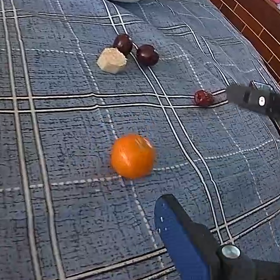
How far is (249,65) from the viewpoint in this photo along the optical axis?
471 mm

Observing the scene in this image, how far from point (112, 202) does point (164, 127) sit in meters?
0.11

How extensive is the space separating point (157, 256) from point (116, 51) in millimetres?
217

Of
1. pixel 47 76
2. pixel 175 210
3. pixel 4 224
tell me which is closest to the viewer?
pixel 175 210

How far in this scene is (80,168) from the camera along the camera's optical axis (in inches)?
7.82

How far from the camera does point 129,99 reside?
27.1 centimetres

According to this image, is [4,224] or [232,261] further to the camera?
[4,224]

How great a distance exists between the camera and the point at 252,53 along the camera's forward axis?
19.79 inches

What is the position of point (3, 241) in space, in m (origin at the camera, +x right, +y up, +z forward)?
(-0.081, -0.065, 0.140)

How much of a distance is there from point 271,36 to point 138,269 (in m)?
1.11

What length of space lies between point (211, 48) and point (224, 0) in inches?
37.94

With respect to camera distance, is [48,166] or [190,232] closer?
[190,232]

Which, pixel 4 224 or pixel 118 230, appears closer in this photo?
pixel 4 224

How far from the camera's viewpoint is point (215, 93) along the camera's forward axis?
13.61 inches

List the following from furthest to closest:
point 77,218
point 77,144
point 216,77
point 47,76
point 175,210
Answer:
point 216,77
point 47,76
point 77,144
point 77,218
point 175,210

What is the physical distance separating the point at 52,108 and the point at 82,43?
11.6 cm

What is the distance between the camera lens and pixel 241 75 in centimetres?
43.2

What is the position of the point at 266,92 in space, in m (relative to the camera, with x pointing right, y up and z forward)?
(0.109, 0.037, 0.203)

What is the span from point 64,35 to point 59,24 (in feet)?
0.08

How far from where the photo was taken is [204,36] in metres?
0.47

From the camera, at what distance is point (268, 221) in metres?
0.26

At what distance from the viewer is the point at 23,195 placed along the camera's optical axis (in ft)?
0.54

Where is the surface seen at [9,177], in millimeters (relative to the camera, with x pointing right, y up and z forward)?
(-90, -27, 167)
